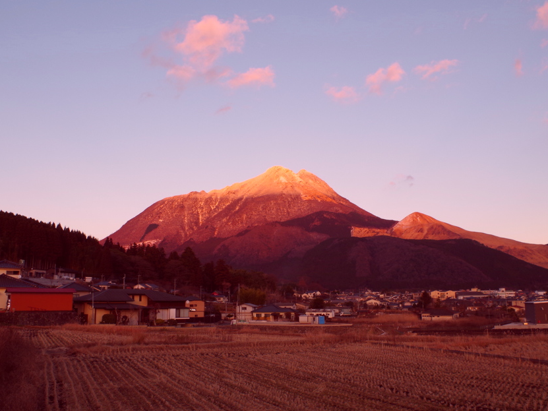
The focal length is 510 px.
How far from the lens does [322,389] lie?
11421mm

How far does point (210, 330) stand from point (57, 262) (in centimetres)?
5317

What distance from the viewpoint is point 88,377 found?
13302 millimetres

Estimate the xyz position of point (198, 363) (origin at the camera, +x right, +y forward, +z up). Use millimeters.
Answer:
(-2409, 16243, -5038)

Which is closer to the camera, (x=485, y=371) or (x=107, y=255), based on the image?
(x=485, y=371)

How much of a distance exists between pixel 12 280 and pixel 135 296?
36.2 ft

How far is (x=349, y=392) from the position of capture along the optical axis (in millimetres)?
11217

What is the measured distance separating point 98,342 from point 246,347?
647 cm

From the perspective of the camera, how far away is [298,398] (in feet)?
34.2

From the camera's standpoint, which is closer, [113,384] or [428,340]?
[113,384]

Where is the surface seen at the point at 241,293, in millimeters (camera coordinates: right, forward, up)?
(-4568, 72282, -12455)

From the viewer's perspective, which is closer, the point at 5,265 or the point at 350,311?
the point at 5,265

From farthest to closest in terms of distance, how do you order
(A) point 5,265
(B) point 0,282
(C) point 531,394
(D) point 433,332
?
(A) point 5,265
(B) point 0,282
(D) point 433,332
(C) point 531,394

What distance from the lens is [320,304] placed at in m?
69.7

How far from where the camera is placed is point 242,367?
50.5 ft

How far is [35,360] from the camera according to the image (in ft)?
53.5

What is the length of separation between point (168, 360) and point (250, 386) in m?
5.98

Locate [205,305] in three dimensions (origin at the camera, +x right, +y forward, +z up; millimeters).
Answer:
(-7643, 56948, -11199)

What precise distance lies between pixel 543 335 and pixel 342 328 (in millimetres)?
15122

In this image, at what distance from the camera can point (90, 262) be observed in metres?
79.0

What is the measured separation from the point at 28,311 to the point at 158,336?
14.6 meters

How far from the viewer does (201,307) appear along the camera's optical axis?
54353mm

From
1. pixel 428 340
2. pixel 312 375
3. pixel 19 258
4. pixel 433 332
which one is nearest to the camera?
pixel 312 375
